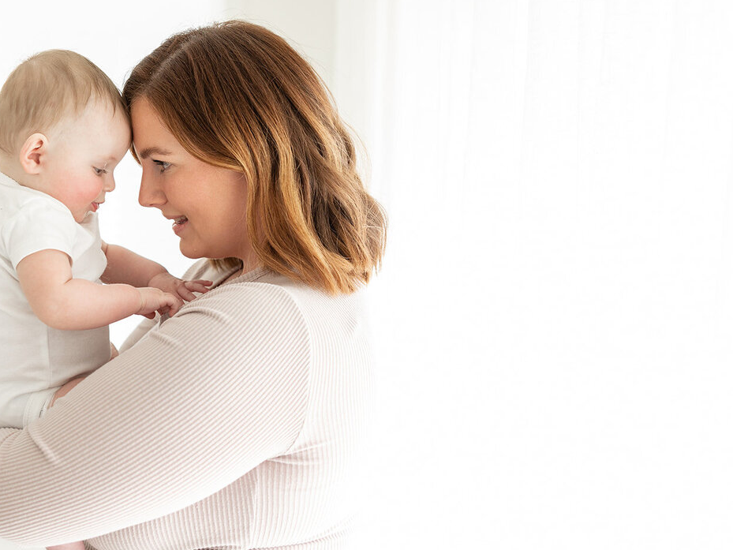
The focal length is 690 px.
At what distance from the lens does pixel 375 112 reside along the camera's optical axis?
5.93 feet

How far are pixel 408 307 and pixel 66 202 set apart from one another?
759 mm

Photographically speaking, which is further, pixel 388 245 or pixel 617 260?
pixel 388 245

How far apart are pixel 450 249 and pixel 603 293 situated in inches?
20.2

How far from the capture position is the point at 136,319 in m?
2.25

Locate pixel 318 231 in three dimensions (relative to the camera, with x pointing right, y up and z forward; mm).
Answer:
(-77, 69, 1103)

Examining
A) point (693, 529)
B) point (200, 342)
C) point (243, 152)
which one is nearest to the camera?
point (693, 529)

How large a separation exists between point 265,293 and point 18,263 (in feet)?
1.41

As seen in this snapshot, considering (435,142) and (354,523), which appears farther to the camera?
(435,142)

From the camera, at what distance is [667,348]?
74 cm

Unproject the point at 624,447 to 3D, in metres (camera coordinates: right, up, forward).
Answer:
(0.30, -0.20, 0.81)

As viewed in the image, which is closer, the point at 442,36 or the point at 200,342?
the point at 200,342

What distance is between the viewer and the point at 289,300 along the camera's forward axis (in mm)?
920

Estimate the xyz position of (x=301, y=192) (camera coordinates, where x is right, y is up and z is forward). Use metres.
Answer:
(-0.10, 0.13, 1.09)

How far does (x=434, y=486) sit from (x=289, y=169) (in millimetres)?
732

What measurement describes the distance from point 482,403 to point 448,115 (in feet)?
1.81

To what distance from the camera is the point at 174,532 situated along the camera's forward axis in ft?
3.10

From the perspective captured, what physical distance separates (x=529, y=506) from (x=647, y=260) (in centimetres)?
45

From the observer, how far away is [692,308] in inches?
28.1

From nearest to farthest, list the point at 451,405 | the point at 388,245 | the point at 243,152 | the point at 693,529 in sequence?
the point at 693,529
the point at 243,152
the point at 451,405
the point at 388,245

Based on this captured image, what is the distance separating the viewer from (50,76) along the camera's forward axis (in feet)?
3.54

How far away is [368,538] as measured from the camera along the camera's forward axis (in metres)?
1.80

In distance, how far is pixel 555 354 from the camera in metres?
0.96
